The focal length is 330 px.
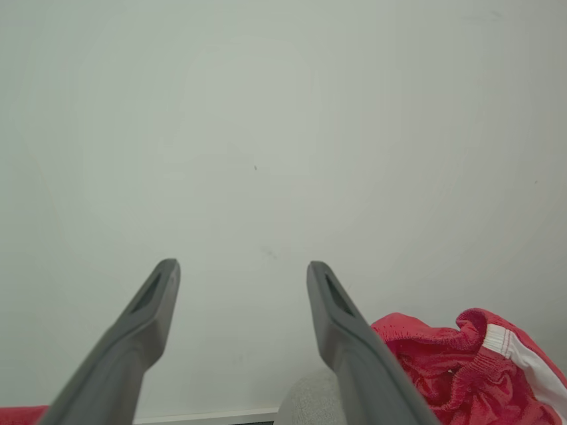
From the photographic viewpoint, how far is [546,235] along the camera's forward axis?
2.312 feet

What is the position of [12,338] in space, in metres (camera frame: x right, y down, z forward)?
(-0.547, 0.251, 0.571)

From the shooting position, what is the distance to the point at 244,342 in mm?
655

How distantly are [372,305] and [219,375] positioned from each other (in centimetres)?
35.9

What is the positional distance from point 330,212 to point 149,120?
0.363 m

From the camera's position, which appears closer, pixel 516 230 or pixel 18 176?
pixel 18 176

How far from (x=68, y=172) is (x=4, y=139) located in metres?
0.117

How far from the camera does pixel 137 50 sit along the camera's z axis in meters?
0.537

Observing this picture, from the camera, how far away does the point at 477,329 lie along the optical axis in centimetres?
29.4

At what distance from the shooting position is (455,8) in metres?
0.604

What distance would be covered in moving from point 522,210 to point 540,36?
1.015 ft

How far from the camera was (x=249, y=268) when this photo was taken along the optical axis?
24.77 inches

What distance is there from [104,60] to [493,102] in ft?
2.226

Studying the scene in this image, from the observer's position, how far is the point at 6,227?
0.540 meters

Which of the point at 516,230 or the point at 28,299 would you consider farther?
the point at 516,230

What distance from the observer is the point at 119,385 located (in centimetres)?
6.1

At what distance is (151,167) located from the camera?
0.570m

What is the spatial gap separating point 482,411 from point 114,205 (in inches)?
23.22

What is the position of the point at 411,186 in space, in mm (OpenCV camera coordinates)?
(237, -48, 649)

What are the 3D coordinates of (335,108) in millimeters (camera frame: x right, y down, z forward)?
(87, -180, 604)

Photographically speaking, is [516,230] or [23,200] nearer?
[23,200]
